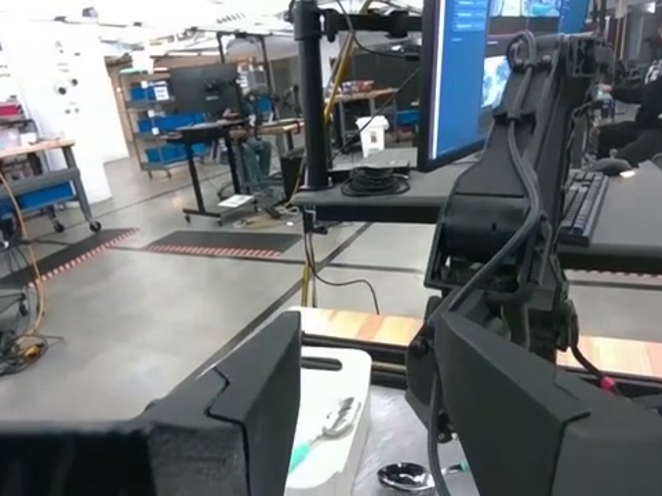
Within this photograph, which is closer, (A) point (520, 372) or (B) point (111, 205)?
(A) point (520, 372)

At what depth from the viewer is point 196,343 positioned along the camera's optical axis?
94.27 inches

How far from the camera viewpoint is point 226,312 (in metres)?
2.698

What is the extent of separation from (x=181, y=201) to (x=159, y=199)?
0.406 meters

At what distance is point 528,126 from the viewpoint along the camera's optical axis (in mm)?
360

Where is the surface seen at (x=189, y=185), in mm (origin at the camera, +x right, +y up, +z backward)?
(-1857, 823, -5868)

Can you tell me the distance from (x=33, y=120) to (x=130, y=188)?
1.331m

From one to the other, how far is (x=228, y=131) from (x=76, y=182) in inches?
65.95

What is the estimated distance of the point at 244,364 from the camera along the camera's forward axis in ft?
0.245

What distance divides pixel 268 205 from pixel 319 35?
11.947 feet

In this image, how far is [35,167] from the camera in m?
4.444

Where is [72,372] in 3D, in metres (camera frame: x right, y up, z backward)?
(-1.322, -0.639, -2.261)

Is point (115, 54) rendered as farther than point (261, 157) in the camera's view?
Yes

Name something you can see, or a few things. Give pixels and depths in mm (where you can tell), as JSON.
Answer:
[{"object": "monitor", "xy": [465, 69], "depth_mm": 702}, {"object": "seated person", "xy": [661, 69]}]

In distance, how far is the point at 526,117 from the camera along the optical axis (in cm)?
35.9

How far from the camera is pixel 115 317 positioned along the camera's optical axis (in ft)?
9.171

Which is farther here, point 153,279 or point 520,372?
point 153,279

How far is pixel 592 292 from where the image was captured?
2.428m
